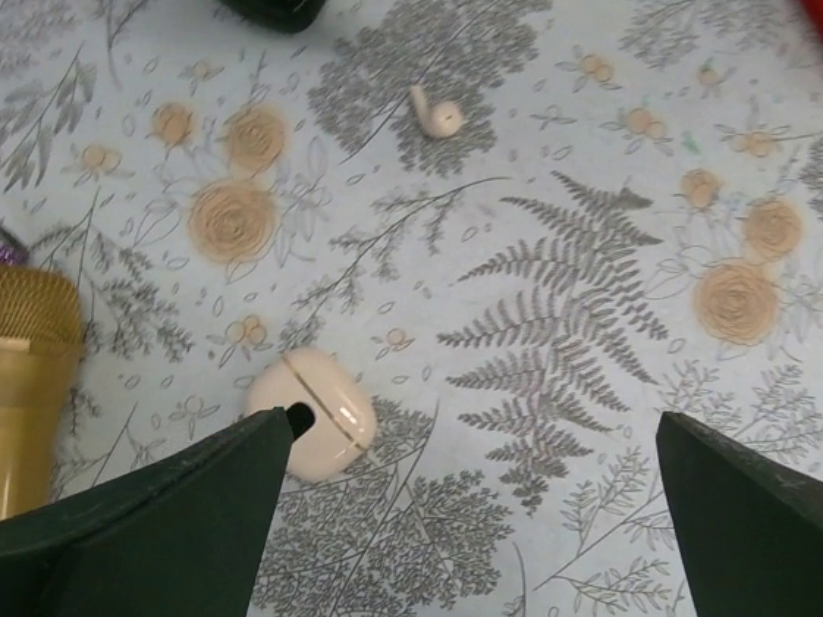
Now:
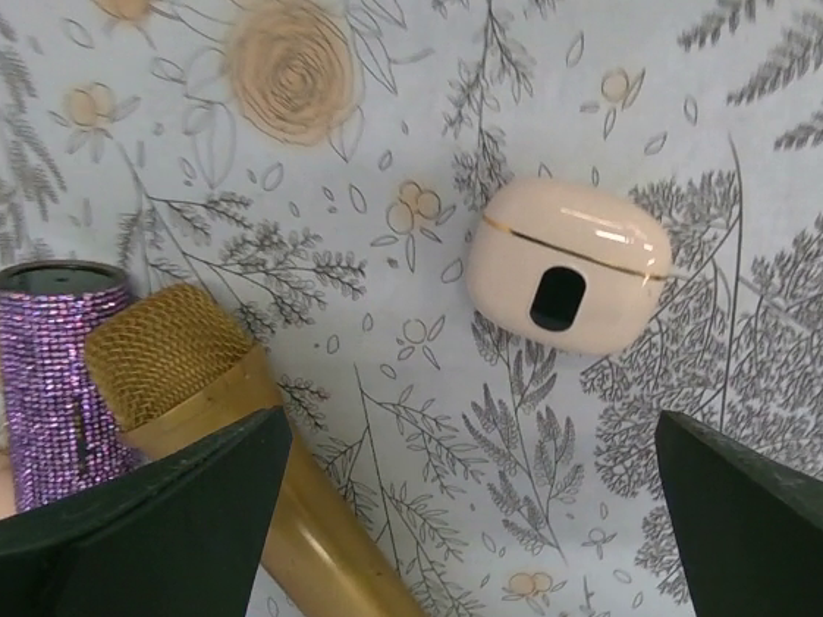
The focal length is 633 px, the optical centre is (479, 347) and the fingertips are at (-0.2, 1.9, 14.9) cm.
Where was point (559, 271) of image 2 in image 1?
[305, 406]
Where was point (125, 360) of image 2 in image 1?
out of view
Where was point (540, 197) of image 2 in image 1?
[323, 367]
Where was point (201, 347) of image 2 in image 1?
[50, 318]
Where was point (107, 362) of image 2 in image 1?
out of view
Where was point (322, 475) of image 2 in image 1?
[46, 469]
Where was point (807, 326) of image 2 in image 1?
[429, 536]
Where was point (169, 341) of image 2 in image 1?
[30, 301]
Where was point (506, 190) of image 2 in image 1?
[307, 350]
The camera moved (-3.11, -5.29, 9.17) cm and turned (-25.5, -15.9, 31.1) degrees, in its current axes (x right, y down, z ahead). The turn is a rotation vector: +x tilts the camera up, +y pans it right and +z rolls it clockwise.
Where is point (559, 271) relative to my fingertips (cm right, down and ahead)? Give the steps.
Match in image 1: (305, 406)
Lens distortion: small
With the camera's turn undone = (305, 406) rotated by (25.5, 15.9, -31.1) degrees = (455, 167)
Disparity in x = 455 − 559 = -104 px
Pixels from centre = 455 − 479 = -24 px
Depth = (focal length × move right − pixels from centre × move ahead) / disparity = (633 × (-3.11) − (-24) × 9.17) / (-104) = (-1968.63 − (-220.08)) / (-104) = -1748.55 / (-104) = 16.8 cm
Right of the camera = (x − centre x) × depth / focal length = (559 − 479) × 16.8 / 633 = 2.1 cm
Down from the camera = (y − centre y) × depth / focal length = (271 − 347) × 16.8 / 633 = -2.0 cm
Offset = (right, down, depth) − fingertips = (2.1, -2.0, 16.8) − (-0.2, 1.9, 14.9) = (2.3, -3.9, 1.9) cm
If I closed now, would that point be between the fingertips? no
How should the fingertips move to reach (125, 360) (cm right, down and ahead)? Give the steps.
Match in image 1: out of view, so can't triangulate
Depth by eye ≈ 17.8 cm
Right of the camera = (x − centre x) × depth / focal length = (125 − 479) × 17.8 / 633 = -10.0 cm
Down from the camera = (y − centre y) × depth / focal length = (360 − 347) × 17.8 / 633 = 0.4 cm
Offset = (right, down, depth) − fingertips = (-10.0, 0.4, 17.8) − (-0.2, 1.9, 14.9) = (-9.8, -1.5, 2.9) cm
If I closed now, would that point be between the fingertips? no
